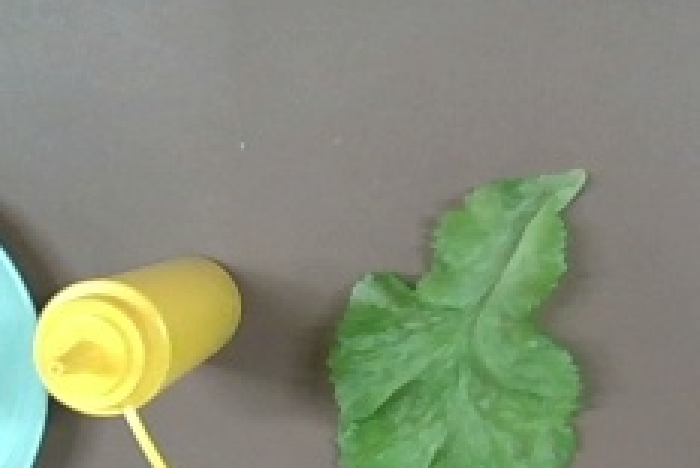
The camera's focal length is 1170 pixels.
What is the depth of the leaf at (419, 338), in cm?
53.2
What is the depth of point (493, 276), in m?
0.524
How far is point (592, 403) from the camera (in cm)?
54.3
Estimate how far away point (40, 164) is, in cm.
53.1
